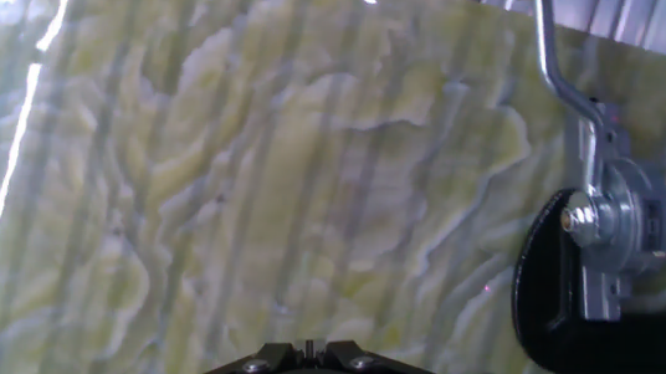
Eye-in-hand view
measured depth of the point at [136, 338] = 0.42 m
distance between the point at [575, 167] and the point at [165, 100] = 0.30 m
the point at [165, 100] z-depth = 0.41 m
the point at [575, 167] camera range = 0.41 m
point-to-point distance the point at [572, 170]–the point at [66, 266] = 0.38 m
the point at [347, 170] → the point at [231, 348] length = 0.16 m
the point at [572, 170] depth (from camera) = 0.41 m
